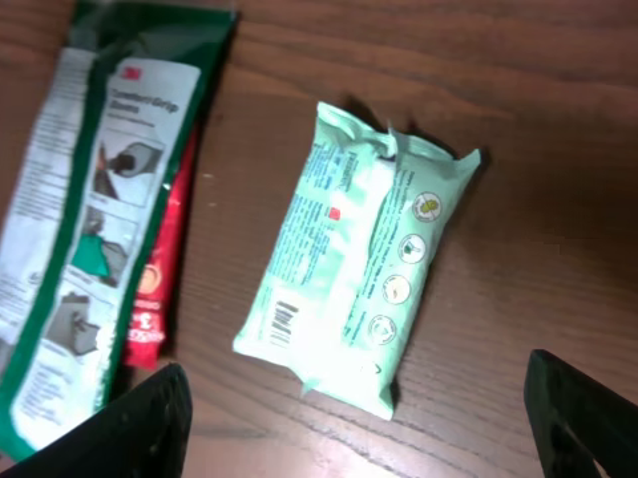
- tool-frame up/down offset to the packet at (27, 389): 12.0 cm down
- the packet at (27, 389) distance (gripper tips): 25.9 cm
